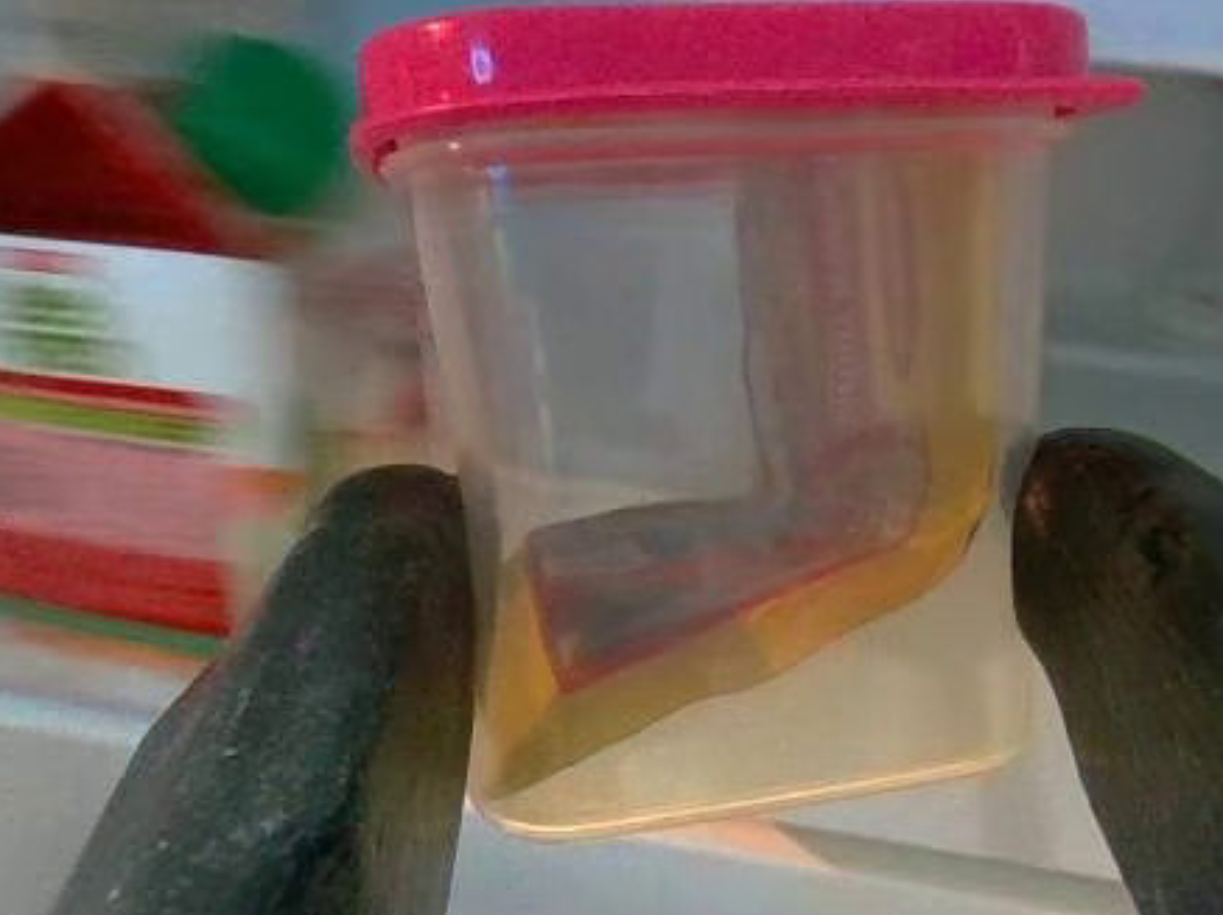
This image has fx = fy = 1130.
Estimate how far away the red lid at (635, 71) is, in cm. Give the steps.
Real size ≈ 5.6 cm
Edge pixels: (361, 91), (1084, 39)
Size in the image = √((1084 − 361)² + (91 − 39)²) = 725 px
Distance = focal length × real size ÷ size in the image = 1130 × 5.6 ÷ 725 = 8.7 cm
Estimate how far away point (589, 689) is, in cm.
10.1
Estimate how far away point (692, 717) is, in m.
0.104
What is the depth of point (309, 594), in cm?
7.1
